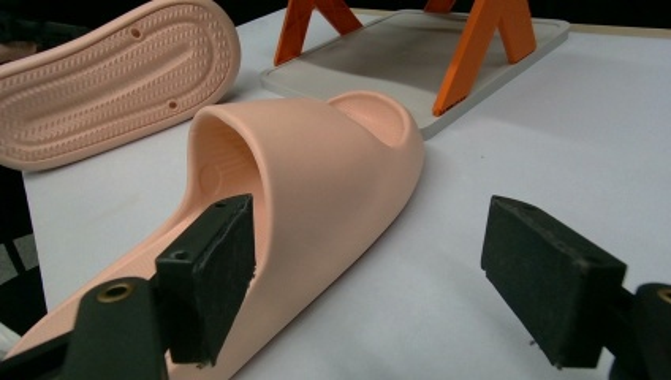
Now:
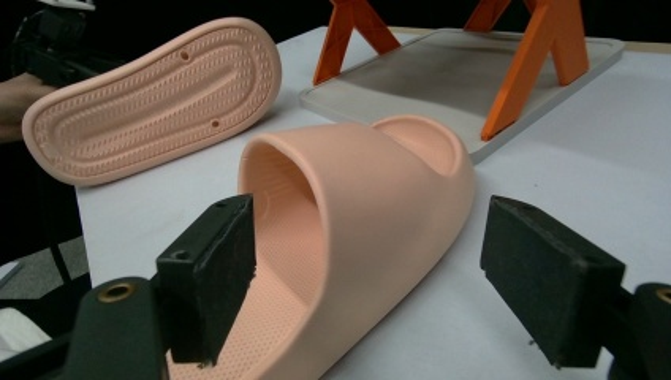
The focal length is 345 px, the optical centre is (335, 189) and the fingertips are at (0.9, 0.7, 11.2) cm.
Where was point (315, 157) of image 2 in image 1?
[258, 127]
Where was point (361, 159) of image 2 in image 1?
[306, 129]
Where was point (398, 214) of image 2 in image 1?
[343, 183]
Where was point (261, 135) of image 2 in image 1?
[209, 108]
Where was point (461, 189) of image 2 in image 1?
[409, 161]
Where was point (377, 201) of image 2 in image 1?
[322, 170]
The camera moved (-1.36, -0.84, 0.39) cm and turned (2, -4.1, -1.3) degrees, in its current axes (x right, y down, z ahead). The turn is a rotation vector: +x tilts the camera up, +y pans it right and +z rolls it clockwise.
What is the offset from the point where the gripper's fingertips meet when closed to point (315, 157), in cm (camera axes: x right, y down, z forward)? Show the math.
In image 1: (258, 127)
Lens distortion: small
With the camera's turn undone = (258, 127) rotated by (-2, 4.1, 1.3) degrees = (285, 139)
Parallax in x = 285 - 315 = -30 px
Pixels from centre = 285 - 335 = -50 px
Depth = (focal length * move right - pixels from centre * move ahead) / parallax = (345 * (-1.36) - (-50) * 0.39) / (-30) = (-469.2 - (-19.5)) / (-30) = -449.7 / (-30) = 15.0 cm
Right of the camera = (x - centre x) * depth / focal length = (315 - 335) * 15.0 / 345 = -0.9 cm
Down from the camera = (y - centre y) * depth / focal length = (157 - 189) * 15.0 / 345 = -1.4 cm
From the fingertips = (right, down, depth) - fingertips = (-0.9, -1.4, 15.0) - (0.9, 0.7, 11.2) = (-1.8, -2.1, 3.8) cm
If I closed now, would that point be between the fingertips? no
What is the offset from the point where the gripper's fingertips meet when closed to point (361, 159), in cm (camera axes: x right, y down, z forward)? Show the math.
In image 1: (306, 129)
Lens distortion: small
With the camera's turn undone = (306, 129) rotated by (-2, 4.1, 1.3) degrees = (332, 141)
Parallax in x = 332 - 361 = -29 px
Pixels from centre = 332 - 335 = -3 px
Depth = (focal length * move right - pixels from centre * move ahead) / parallax = (345 * (-1.36) - (-3) * 0.39) / (-29) = (-469.2 - (-1.17)) / (-29) = -468.03 / (-29) = 16.1 cm
Right of the camera = (x - centre x) * depth / focal length = (361 - 335) * 16.1 / 345 = 1.2 cm
Down from the camera = (y - centre y) * depth / focal length = (159 - 189) * 16.1 / 345 = -1.4 cm
From the fingertips = (right, down, depth) - fingertips = (1.2, -1.4, 16.1) - (0.9, 0.7, 11.2) = (0.3, -2.1, 4.9) cm
If I closed now, would that point be between the fingertips? no
